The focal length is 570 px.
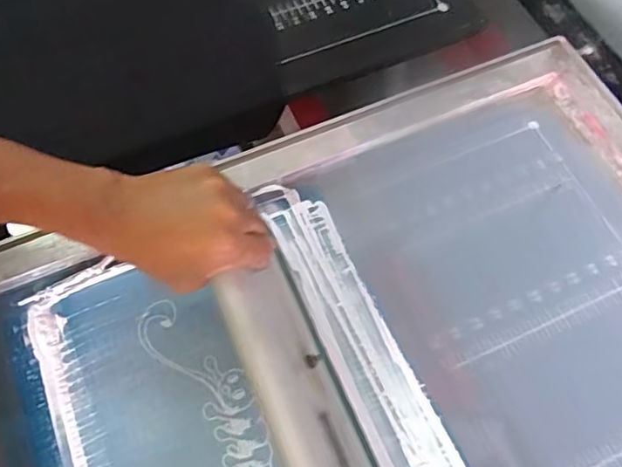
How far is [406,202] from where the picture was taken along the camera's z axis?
0.559 metres

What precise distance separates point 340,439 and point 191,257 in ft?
0.522

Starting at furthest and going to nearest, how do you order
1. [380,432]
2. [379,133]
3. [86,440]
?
1. [379,133]
2. [380,432]
3. [86,440]

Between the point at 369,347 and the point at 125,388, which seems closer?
the point at 125,388

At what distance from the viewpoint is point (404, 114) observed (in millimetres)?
553

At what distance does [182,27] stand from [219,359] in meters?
0.339

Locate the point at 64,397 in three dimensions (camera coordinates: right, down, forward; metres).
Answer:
(-0.198, 0.129, 0.450)

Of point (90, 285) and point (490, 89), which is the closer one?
point (90, 285)

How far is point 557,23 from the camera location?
0.645 metres

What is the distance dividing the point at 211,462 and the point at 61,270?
0.193 metres

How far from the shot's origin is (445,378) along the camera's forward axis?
1.699 feet

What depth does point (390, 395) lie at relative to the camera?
19.98 inches

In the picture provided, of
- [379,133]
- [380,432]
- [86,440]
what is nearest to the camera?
[86,440]

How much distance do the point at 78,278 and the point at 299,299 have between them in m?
0.189

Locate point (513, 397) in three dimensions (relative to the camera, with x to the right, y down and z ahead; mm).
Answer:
(150, 122, 525)

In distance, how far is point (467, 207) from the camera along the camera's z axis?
570 millimetres

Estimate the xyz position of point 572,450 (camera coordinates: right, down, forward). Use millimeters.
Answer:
(189, 157, 524)

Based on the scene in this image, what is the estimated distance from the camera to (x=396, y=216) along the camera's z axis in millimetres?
554

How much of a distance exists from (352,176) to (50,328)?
0.994ft

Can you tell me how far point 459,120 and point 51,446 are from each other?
46.7cm

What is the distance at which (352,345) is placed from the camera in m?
0.513

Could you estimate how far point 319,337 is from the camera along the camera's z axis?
1.638 ft

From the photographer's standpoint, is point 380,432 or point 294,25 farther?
point 294,25
